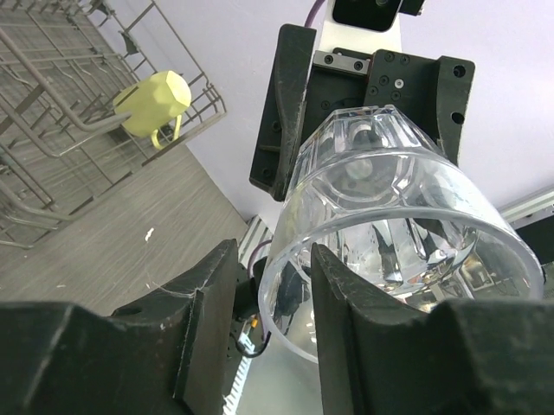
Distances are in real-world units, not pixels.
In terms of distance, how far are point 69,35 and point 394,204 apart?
2.415ft

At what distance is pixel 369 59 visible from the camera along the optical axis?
0.219 meters

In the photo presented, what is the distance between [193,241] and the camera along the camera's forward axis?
63.6cm

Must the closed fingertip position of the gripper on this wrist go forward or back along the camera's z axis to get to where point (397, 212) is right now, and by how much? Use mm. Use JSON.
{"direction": "back", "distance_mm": 47}

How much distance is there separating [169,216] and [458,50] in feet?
2.143

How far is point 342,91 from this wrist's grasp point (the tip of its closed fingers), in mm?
131

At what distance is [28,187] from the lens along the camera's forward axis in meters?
0.418

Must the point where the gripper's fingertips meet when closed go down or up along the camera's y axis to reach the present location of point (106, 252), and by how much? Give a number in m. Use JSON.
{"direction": "down", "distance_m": 0.044}

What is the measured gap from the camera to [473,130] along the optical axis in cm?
73.4

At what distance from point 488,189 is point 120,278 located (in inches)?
31.31

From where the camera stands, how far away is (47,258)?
15.62 inches

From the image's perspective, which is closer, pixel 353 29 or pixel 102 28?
pixel 353 29

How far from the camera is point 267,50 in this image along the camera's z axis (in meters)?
0.723

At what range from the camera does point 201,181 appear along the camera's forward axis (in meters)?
0.760

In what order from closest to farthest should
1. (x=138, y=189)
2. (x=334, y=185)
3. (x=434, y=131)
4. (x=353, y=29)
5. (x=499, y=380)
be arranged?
(x=499, y=380), (x=334, y=185), (x=434, y=131), (x=353, y=29), (x=138, y=189)

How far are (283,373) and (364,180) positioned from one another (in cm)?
64.0

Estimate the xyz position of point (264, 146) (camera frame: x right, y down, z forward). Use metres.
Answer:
(-0.008, -0.038, 0.208)

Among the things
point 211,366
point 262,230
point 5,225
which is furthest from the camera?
point 262,230

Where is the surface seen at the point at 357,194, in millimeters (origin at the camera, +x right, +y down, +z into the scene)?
(28, -5, 117)

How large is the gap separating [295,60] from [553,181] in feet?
2.737

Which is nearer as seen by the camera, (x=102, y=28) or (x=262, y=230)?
(x=102, y=28)

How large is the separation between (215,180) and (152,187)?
22.6cm

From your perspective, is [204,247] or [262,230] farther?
[262,230]

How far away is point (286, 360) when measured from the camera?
0.694 metres

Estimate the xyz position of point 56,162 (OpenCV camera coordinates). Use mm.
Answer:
(-310, -66, 471)

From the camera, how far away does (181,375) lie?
6.4cm

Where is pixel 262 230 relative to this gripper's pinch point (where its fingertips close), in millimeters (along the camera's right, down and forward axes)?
(-36, 40, 737)
